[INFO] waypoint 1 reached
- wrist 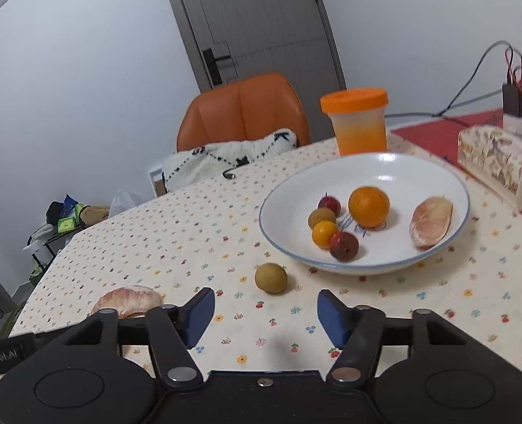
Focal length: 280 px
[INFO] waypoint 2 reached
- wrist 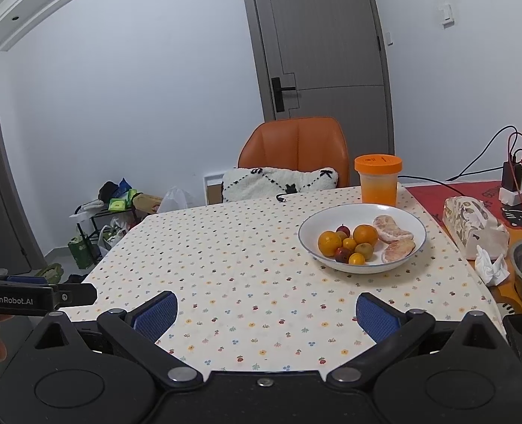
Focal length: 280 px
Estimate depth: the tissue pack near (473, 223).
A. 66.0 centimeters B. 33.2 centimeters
B.
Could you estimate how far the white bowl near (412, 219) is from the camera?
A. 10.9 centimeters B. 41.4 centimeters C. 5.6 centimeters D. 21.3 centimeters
B.
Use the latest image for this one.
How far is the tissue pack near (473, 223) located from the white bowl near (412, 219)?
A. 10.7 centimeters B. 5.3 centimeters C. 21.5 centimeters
A.
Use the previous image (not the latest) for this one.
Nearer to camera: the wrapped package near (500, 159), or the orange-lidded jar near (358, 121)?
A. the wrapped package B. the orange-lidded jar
A.
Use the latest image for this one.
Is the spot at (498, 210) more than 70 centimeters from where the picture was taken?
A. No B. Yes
A.
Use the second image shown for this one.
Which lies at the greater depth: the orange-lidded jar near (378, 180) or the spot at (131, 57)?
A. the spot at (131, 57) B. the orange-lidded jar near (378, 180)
A.
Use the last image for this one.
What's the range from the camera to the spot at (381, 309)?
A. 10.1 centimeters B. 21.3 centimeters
A.
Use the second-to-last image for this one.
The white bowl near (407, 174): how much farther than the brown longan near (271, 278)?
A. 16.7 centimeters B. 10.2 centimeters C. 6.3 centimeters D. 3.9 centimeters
C.
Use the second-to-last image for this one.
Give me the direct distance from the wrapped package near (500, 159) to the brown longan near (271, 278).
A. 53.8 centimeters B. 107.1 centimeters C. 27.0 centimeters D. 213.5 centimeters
C.
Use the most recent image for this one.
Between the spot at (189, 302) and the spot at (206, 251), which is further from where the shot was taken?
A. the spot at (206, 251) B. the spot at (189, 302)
A.
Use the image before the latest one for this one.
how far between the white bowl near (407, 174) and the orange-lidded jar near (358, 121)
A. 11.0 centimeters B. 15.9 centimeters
A.
